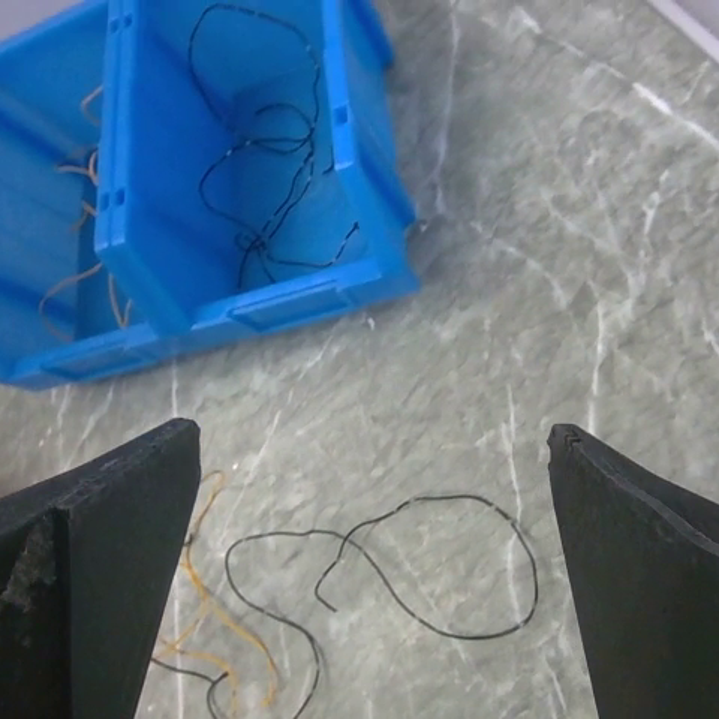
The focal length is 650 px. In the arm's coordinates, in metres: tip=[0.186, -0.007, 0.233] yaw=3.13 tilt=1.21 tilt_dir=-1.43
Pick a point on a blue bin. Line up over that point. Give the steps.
Blue bin: at (258, 210)
Going straight down, the gripper lands at: (542, 511)
Error right in the image ~ -0.190 m
Error up in the image ~ 0.218 m
Image right, in the arm's axes = (cos(yaw), sin(yaw)) = (cos(3.13), sin(3.13)) = (-1.000, 0.012)
Image up, in the arm's axes = (-sin(yaw), cos(yaw)) = (-0.012, -1.000)
Move = error right * image right + error up * image up = -0.190 * (-1.000, 0.012) + 0.218 * (-0.012, -1.000) = (0.187, -0.220) m
Goal = tip + move = (0.186, -0.007) + (0.187, -0.220) = (0.373, -0.227) m
Distance to move = sqrt(0.187**2 + (-0.220)**2) = 0.289 m
Lined up to begin with (within 0.02 m)? 0.289 >= 0.02, so no
